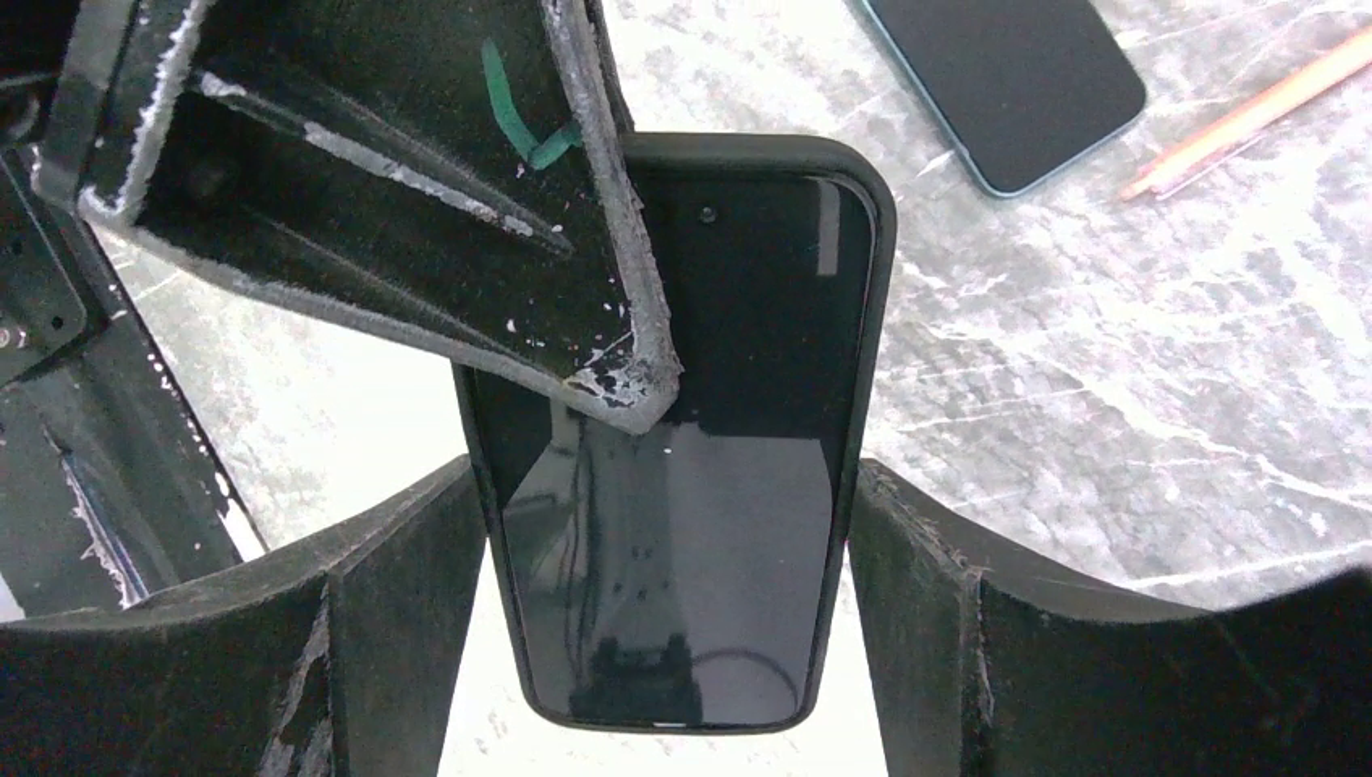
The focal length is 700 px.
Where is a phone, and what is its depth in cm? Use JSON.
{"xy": [669, 533], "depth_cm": 14.5}
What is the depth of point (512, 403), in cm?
12.9
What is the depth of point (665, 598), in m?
0.16
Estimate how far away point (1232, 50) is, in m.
0.27
